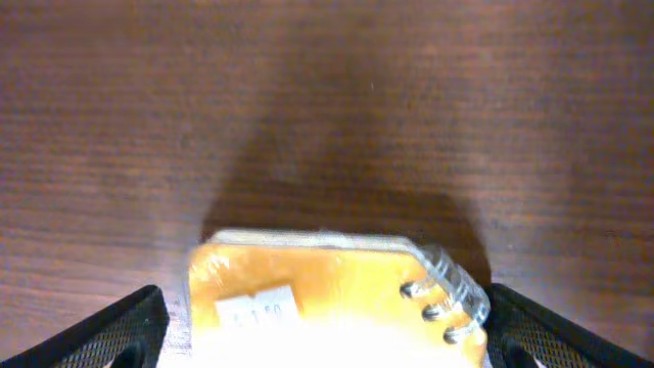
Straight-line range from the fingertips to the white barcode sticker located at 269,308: 1.7 cm.
